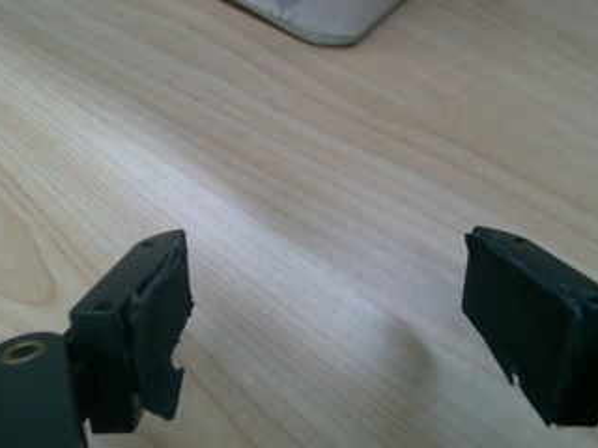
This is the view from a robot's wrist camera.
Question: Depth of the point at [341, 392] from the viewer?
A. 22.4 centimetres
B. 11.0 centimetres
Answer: B

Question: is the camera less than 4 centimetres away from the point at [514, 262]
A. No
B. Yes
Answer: A

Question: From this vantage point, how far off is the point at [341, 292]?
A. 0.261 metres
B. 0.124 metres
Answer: B

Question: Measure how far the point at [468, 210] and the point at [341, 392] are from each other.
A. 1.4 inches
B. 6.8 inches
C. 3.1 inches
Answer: C

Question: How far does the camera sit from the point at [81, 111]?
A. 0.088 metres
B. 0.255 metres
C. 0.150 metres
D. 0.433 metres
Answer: C

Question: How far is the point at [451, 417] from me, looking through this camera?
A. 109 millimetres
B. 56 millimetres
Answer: A

